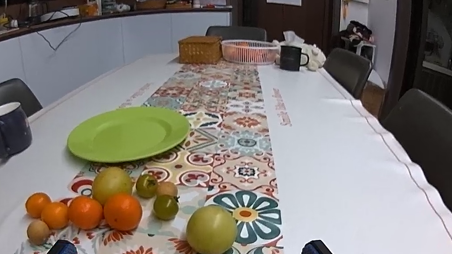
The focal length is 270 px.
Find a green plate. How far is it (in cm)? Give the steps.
Location: (135, 133)
Edge pixels: (67, 145), (189, 123)
Span in the image = √((189 - 67)² + (145 - 123)²) = 124 px
Physical span ≈ 21.8 cm
Distance = focal length · physical span / span in the image = 270 · 21.8 / 124 = 47.5 cm
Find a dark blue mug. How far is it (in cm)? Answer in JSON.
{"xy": [8, 123], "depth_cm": 41.8}
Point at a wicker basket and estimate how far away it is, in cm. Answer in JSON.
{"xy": [196, 48], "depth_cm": 102.1}
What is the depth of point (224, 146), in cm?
45.2
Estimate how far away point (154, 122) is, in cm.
52.7
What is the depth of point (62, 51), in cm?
135.3
